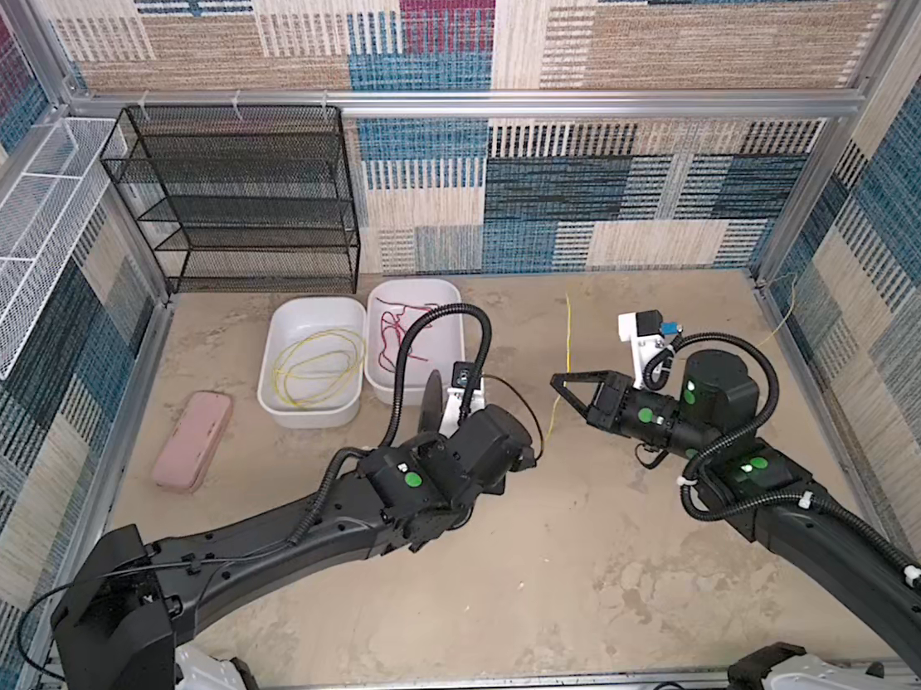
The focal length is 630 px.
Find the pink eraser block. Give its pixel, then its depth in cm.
(185, 458), 95.5 cm
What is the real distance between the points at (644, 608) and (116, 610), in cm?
65.6
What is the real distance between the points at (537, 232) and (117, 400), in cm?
82.1
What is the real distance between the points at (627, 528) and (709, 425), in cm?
34.4
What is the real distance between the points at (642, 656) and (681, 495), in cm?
31.1
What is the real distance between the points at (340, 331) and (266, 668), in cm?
51.8
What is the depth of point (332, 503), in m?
0.514
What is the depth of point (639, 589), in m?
0.857
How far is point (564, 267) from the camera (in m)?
1.283
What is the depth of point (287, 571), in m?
0.484
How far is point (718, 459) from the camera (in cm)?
62.5
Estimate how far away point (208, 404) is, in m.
1.026
